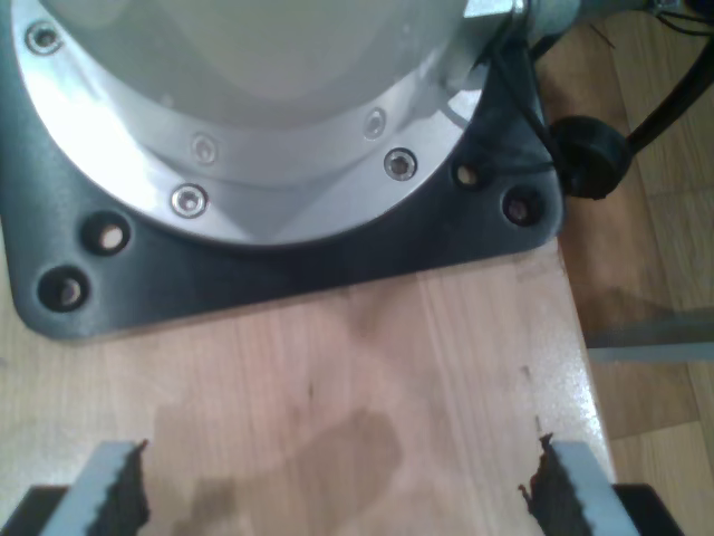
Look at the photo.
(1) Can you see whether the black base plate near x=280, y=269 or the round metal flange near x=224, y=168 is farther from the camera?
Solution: The black base plate.
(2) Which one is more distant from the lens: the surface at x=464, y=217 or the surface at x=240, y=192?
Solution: The surface at x=464, y=217.
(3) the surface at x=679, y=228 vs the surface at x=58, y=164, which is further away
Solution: The surface at x=679, y=228.
